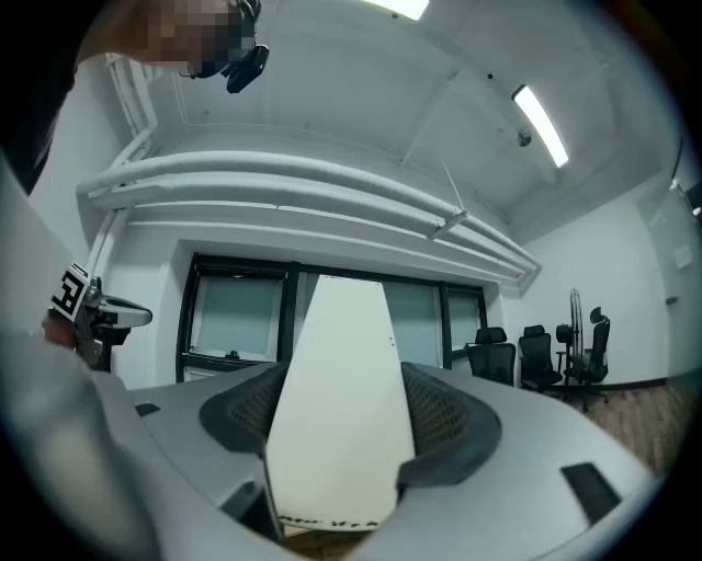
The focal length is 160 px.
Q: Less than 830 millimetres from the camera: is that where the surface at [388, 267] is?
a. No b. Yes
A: a. No
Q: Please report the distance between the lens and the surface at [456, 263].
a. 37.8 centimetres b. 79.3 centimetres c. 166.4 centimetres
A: c. 166.4 centimetres
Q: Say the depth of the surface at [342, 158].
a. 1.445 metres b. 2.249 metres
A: a. 1.445 metres
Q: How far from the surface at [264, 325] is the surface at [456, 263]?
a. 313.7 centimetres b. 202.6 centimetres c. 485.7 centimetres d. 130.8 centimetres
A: b. 202.6 centimetres
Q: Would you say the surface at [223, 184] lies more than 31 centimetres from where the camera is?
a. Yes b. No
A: a. Yes
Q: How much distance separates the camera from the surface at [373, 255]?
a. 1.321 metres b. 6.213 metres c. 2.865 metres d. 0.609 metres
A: a. 1.321 metres
